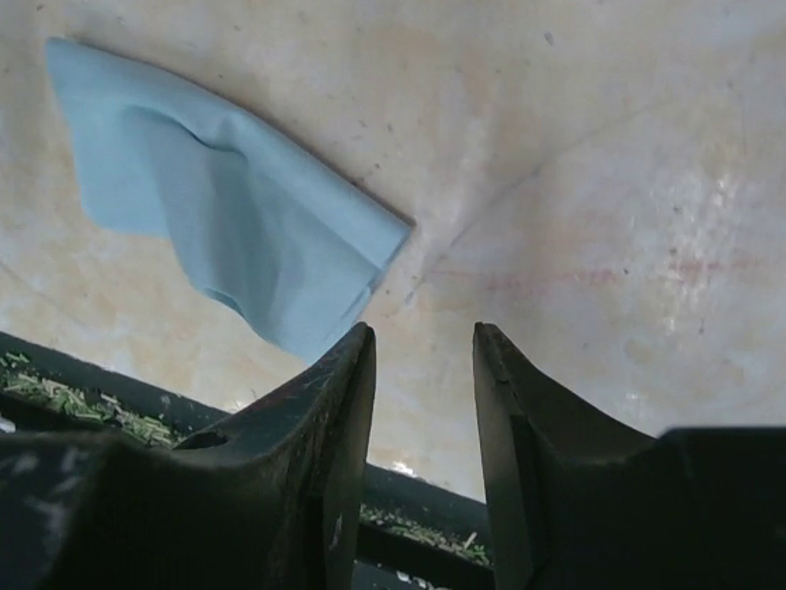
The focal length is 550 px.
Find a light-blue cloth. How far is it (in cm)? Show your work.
Location: (277, 238)
Edge pixels: (53, 86), (367, 300)
Size in the image = √((367 − 53)² + (300 − 86)²) = 380 px
True size ≈ 13.3 cm
Distance = focal length × true size / size in the image = 550 × 13.3 / 380 = 19.2 cm
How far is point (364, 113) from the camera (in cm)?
17.3
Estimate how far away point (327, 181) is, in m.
0.18
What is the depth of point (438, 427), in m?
0.19
